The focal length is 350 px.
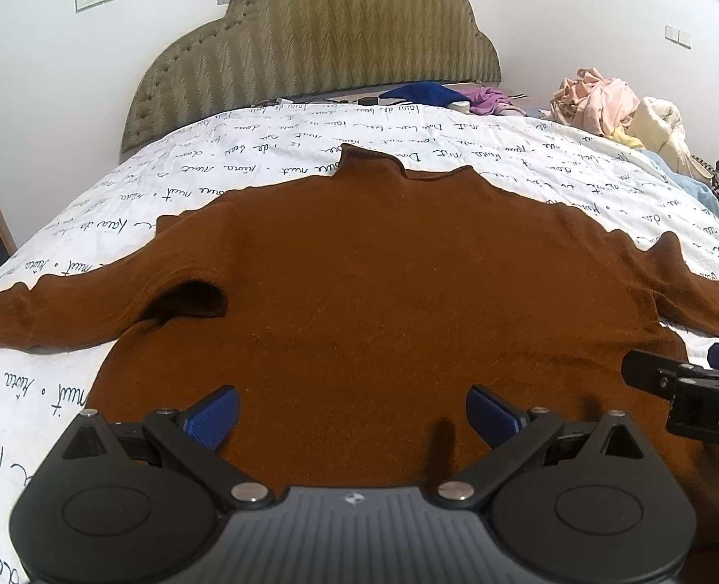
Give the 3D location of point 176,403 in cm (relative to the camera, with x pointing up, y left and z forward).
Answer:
(-5.9, 9.8, 16.4)

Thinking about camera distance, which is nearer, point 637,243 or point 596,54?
point 637,243

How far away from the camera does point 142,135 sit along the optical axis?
79.4 cm

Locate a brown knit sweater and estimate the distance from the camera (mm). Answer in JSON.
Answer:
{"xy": [381, 274], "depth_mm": 248}

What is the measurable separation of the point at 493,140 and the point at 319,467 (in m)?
0.555

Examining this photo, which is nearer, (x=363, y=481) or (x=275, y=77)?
(x=363, y=481)

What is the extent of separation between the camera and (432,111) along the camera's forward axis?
59.6 cm

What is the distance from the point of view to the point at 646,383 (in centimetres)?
12.7

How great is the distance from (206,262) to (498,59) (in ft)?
7.825

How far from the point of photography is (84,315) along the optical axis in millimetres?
208

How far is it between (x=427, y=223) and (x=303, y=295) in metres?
0.138

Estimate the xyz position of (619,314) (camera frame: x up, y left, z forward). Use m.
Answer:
(-0.015, -0.203, 0.219)

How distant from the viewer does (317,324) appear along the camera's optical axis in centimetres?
21.4

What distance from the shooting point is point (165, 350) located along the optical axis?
0.627 ft

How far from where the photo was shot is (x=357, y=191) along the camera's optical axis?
35.1 cm

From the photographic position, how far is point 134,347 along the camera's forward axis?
0.619 ft

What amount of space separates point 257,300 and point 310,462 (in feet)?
0.394

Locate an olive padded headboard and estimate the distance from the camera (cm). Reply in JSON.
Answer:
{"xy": [311, 53], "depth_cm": 101.8}
